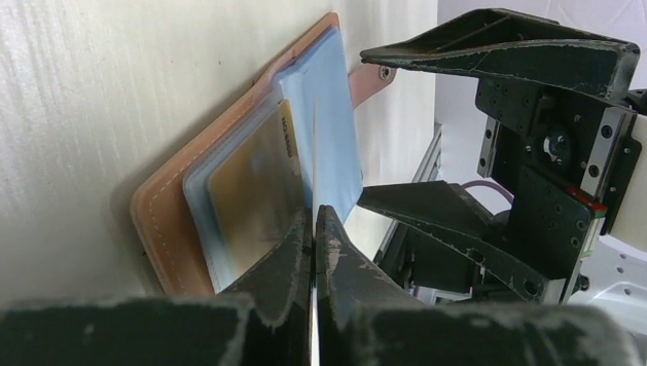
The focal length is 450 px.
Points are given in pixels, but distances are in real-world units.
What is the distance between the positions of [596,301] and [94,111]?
40.6 cm

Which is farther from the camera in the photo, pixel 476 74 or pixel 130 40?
pixel 476 74

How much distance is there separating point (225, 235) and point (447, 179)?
0.66 m

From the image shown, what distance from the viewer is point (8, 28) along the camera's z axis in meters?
0.08

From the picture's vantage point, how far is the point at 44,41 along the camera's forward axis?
0.275ft

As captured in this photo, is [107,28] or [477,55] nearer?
[107,28]

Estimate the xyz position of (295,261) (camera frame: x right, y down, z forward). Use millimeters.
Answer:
(-6, 17, 96)

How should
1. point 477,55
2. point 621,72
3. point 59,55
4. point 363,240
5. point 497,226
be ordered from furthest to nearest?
1. point 363,240
2. point 497,226
3. point 477,55
4. point 621,72
5. point 59,55

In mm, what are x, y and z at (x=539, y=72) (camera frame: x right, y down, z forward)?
(96, -49, 194)

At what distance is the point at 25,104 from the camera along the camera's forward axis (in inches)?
3.22

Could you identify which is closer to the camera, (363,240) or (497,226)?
(497,226)

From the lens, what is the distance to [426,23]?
48.5cm

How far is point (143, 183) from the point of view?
0.362ft

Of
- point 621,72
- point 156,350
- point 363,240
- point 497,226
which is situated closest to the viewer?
point 156,350

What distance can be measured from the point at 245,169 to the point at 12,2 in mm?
75

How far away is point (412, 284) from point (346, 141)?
249mm

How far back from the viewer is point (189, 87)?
0.12 meters

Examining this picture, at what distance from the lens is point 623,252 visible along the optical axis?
1.254 feet

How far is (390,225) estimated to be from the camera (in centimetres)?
40.3

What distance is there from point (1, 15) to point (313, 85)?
12.3 cm

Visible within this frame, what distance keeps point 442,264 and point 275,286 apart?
0.36 m

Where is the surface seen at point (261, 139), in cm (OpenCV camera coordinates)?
(-2.1, -1.5, 14.8)

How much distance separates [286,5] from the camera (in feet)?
0.57
